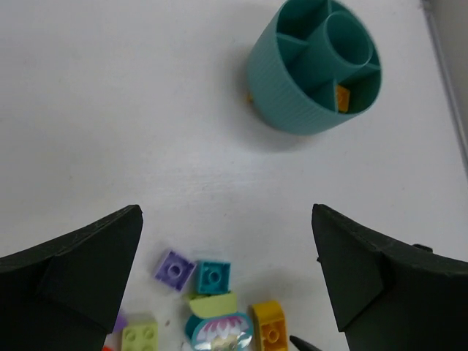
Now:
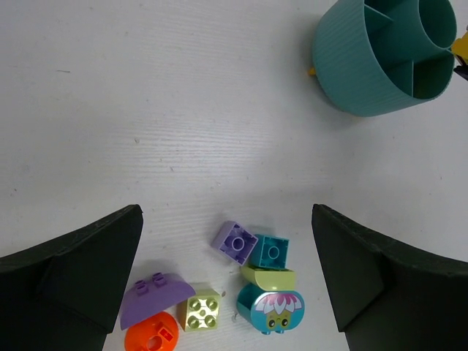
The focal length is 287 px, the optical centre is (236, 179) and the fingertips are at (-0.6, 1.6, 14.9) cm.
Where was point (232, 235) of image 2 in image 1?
[169, 263]
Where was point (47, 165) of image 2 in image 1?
out of view
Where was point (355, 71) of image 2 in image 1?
[279, 94]
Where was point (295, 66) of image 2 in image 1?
[233, 94]
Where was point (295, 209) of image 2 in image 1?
[240, 232]
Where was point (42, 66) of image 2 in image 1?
out of view
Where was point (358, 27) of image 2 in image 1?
[274, 53]
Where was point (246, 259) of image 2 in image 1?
[183, 286]
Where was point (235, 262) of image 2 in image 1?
[173, 290]
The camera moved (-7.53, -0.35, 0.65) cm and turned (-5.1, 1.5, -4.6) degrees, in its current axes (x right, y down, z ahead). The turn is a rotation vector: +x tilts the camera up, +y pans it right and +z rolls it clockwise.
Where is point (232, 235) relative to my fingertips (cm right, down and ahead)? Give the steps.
Same point in image 1: (169, 263)
Lens distortion: small
Corrected for the turn = (169, 263) rotated by (5.1, -1.5, 4.6) degrees = (157, 231)
Shift in x = 157 - 232 = -75 px
Pixels from centre = 157 - 236 = -79 px
Depth = (focal length * move right - pixels from centre * move ahead) / shift = (287 * (-7.53) - (-79) * 0.65) / (-75) = (-2161.11 - (-51.35)) / (-75) = -2109.76 / (-75) = 28.1 cm
Right of the camera = (x - centre x) * depth / focal length = (232 - 236) * 28.1 / 287 = -0.4 cm
Down from the camera = (y - centre y) * depth / focal length = (235 - 179) * 28.1 / 287 = 5.5 cm
From the fingertips = (right, down, depth) - fingertips = (-0.4, 5.5, 28.1) - (-0.6, 1.6, 14.9) = (0.2, 3.9, 13.2) cm
Between the fingers? no
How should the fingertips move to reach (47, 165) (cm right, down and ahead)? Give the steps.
Same point in image 1: out of view, so can't triangulate
Estimated depth: about 23.4 cm
Right of the camera: about -15.6 cm
Down from the camera: about -1.2 cm
From the fingertips = (right, down, depth) - fingertips = (-15.6, -1.2, 23.4) - (-0.6, 1.6, 14.9) = (-15.0, -2.8, 8.5) cm
Between the fingers? no
